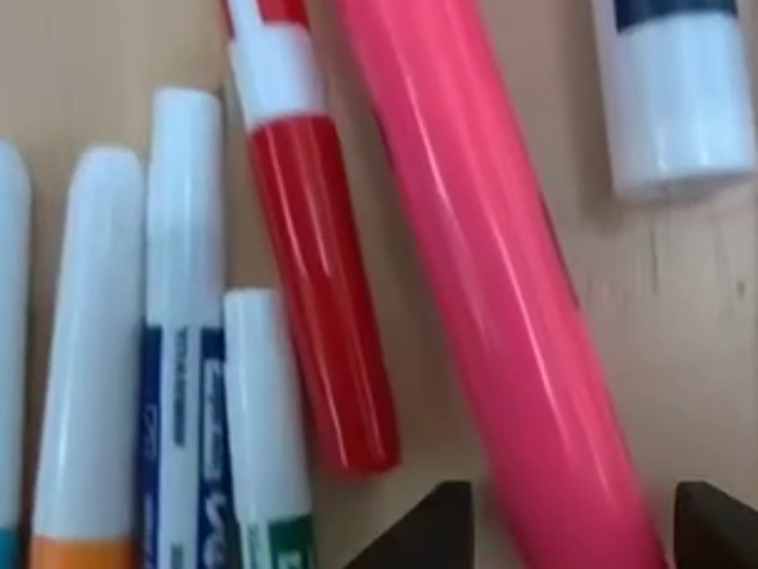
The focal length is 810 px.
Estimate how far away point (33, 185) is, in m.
0.11
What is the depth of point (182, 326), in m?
0.10
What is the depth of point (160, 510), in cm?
10.4
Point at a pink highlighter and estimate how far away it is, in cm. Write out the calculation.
Position in the image: (570, 490)
Endpoints: (438, 300), (561, 258)
Size in the image = sqrt((561 - 438)^2 + (300 - 258)^2) = 130 px
True size: about 1.6 cm
Depth = focal length * true size / size in the image = 810 * 1.6 / 130 = 10.0 cm
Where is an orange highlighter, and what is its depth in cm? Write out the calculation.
Position in the image: (83, 523)
Endpoints: (46, 414), (135, 416)
Size in the image = sqrt((135 - 46)^2 + (416 - 414)^2) = 89 px
True size: about 1.1 cm
Depth = focal length * true size / size in the image = 810 * 1.1 / 89 = 10.0 cm
